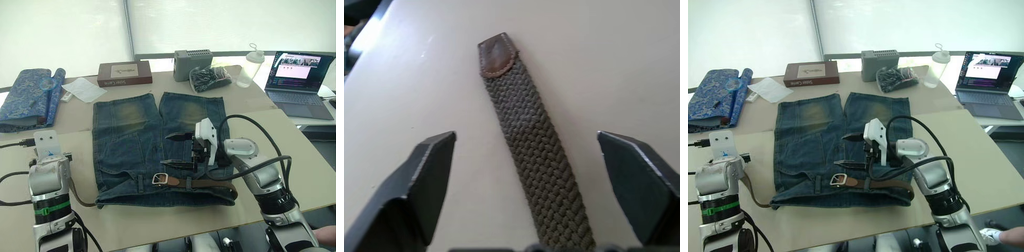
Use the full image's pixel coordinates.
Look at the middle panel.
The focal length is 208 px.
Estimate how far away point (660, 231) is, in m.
0.062
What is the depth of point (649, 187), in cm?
6.6
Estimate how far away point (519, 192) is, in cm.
12.6
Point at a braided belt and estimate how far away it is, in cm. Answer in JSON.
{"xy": [533, 163], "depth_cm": 12.5}
